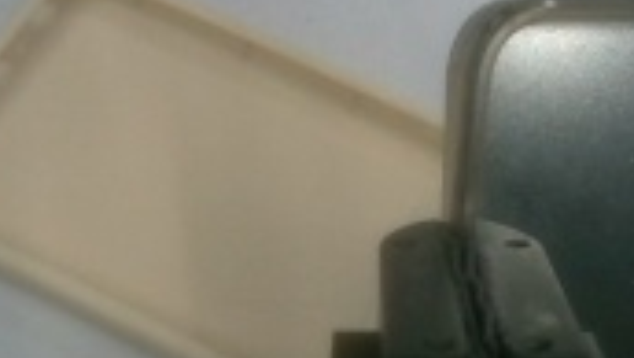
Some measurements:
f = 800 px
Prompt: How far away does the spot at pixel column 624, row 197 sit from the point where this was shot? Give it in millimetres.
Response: 122 millimetres

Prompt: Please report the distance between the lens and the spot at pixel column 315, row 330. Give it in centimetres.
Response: 18.3 centimetres

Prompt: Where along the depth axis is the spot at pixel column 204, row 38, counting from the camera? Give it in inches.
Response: 8.5 inches

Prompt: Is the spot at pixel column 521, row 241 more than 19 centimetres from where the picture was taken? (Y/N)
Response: N

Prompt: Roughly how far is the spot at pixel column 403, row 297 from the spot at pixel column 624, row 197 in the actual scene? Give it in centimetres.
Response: 5.3 centimetres

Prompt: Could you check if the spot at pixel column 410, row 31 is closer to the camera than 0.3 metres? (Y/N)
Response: Y

